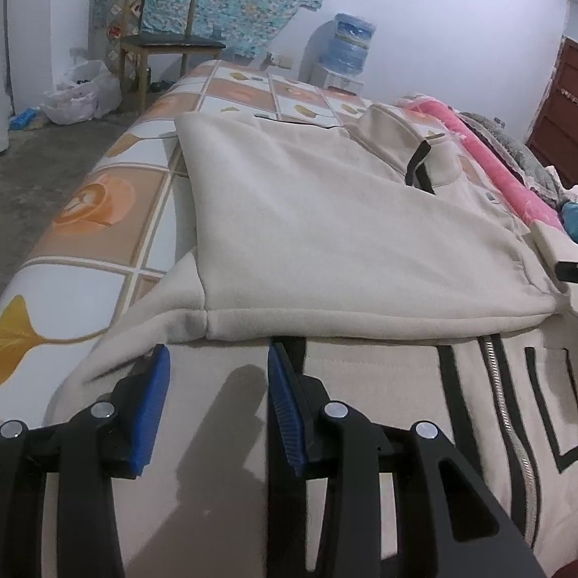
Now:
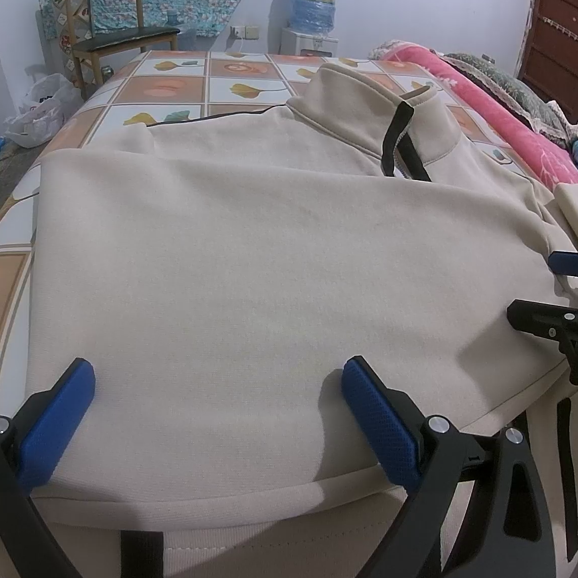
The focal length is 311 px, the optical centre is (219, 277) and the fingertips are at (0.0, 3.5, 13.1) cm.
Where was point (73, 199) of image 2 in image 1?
[216, 142]
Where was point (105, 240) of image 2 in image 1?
[245, 174]
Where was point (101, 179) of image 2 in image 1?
[236, 138]
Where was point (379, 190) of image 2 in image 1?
[404, 193]
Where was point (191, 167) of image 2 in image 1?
[291, 147]
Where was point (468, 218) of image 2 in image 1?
[459, 223]
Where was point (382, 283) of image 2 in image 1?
[406, 242]
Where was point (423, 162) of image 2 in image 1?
[432, 184]
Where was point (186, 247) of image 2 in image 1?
[294, 192]
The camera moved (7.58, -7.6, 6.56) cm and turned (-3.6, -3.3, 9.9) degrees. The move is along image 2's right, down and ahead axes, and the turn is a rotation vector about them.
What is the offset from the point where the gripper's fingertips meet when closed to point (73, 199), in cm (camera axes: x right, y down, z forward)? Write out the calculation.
In image 1: (216, 142)
Lens distortion: too large to triangulate
Depth ≈ 15.7 cm
Right of the camera ≈ -8.3 cm
Down from the camera ≈ -4.4 cm
From the fingertips = (right, down, depth) − fingertips = (-8.3, -4.4, 15.7) − (0.0, 3.5, 13.1) = (-8.3, -7.9, 2.6) cm
Is that point where the fingertips would close? no
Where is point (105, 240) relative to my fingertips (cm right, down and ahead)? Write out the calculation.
In image 1: (245, 174)
Lens distortion: small
Corrected for the turn = (245, 174) rotated by (3.6, 3.3, -9.9) degrees = (243, 147)
Disparity in x = 243 − 105 = 138 px
Pixels from centre = 243 − 219 = 24 px
Depth = (focal length × move right − pixels from centre × move ahead) / disparity = (311 × 7.58 − 24 × 6.56) / 138 = (2357.38 − 157.44) / 138 = 2199.94 / 138 = 15.9 cm
Right of the camera ≈ -6.1 cm
Down from the camera ≈ -2.0 cm
From the fingertips = (right, down, depth) − fingertips = (-6.1, -2.0, 15.9) − (0.0, 3.5, 13.1) = (-6.1, -5.5, 2.8) cm
Is that point where the fingertips would close? no
